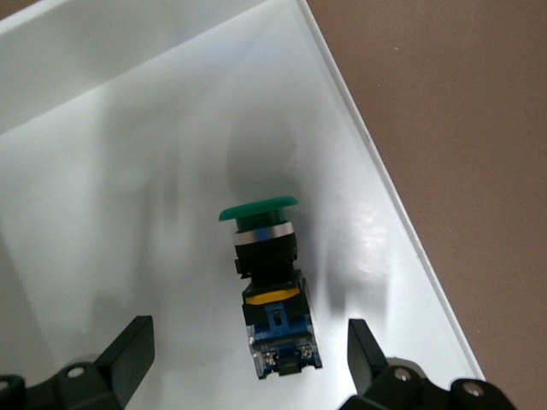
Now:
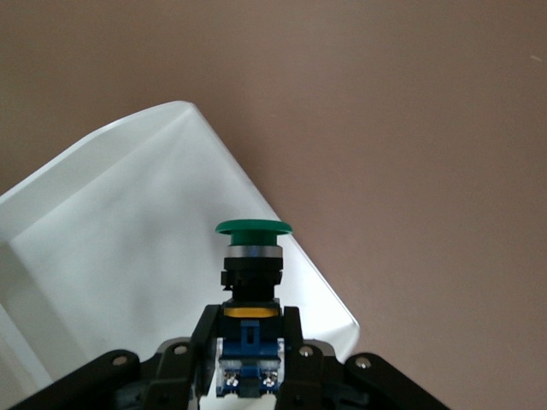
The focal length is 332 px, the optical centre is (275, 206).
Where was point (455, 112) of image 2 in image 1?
out of view
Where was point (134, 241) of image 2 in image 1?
[158, 190]
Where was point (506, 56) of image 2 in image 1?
out of view
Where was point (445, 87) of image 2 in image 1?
out of view
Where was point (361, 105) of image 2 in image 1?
out of view
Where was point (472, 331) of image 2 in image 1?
out of view
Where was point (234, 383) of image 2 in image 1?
moved
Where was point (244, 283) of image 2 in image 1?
moved
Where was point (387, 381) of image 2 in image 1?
on the gripper
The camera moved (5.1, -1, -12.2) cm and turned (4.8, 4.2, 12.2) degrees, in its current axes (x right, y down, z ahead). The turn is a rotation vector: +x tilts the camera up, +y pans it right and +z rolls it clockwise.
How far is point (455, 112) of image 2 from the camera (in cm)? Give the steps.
In image 1: out of view, so can't triangulate
Depth ≈ 37.3 cm
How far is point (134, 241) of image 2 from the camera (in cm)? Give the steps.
In image 1: (158, 190)
Lens distortion: small
With the camera's turn undone = (158, 190) rotated by (-4.8, -4.2, -12.2) degrees = (132, 246)
Shift in y = 246 - 241 = 5 px, too small to triangulate
Depth ≈ 30.7 cm
